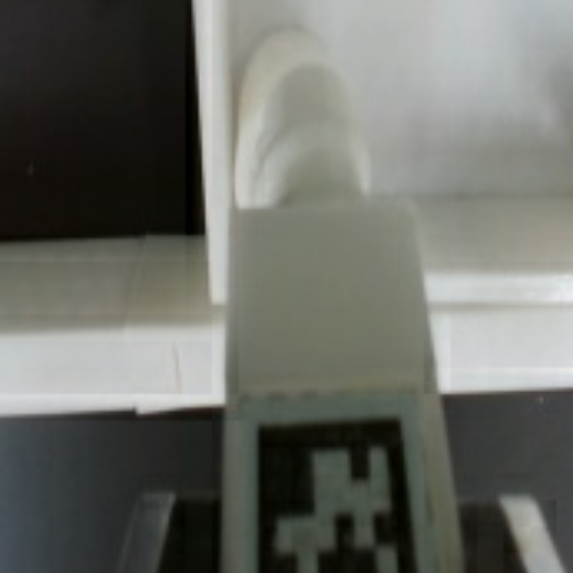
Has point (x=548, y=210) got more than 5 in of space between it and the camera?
Yes.
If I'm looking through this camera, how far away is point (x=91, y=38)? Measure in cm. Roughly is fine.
About 17 cm.
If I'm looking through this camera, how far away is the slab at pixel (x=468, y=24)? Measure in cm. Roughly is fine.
About 16 cm.
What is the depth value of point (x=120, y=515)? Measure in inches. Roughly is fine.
About 10 in.
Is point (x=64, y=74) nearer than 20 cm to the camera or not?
Yes.
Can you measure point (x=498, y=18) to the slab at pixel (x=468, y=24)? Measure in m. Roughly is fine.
About 0.01 m.
